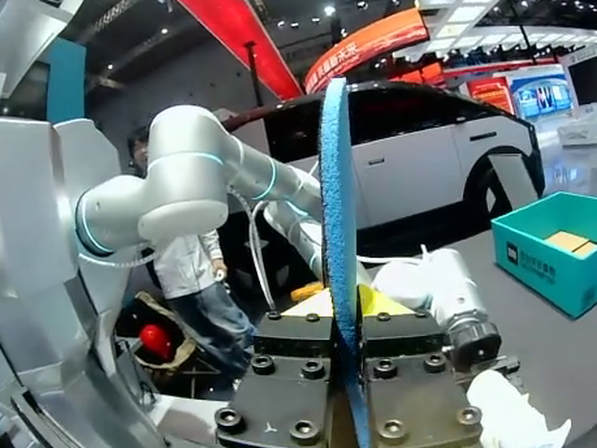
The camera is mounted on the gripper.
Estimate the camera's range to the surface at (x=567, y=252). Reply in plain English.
From the viewpoint of this photo, the surface at (x=567, y=252) is 1.1 ft away.
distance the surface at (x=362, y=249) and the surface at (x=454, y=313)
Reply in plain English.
The surface at (x=362, y=249) and the surface at (x=454, y=313) are 7.8 ft apart.
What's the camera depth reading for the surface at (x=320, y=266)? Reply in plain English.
Along the camera's viewing axis, the surface at (x=320, y=266) is 2.0 ft out.
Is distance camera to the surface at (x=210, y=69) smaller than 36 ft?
Yes.
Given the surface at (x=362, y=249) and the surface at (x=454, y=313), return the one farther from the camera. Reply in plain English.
Between the surface at (x=362, y=249) and the surface at (x=454, y=313), the more distant from the lens is the surface at (x=362, y=249).
